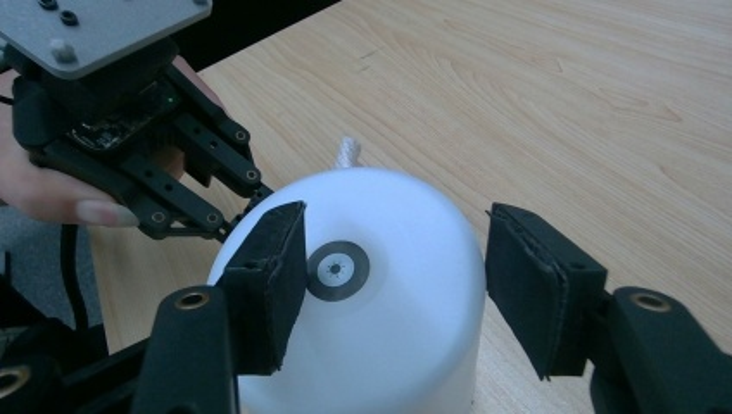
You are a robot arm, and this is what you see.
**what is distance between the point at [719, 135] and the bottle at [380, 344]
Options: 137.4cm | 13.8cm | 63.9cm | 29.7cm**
29.7cm

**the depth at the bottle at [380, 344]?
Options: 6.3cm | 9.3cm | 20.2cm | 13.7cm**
9.3cm

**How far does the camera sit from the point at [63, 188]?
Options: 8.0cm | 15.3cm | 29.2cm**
15.3cm

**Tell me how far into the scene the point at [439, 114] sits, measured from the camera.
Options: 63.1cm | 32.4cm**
32.4cm

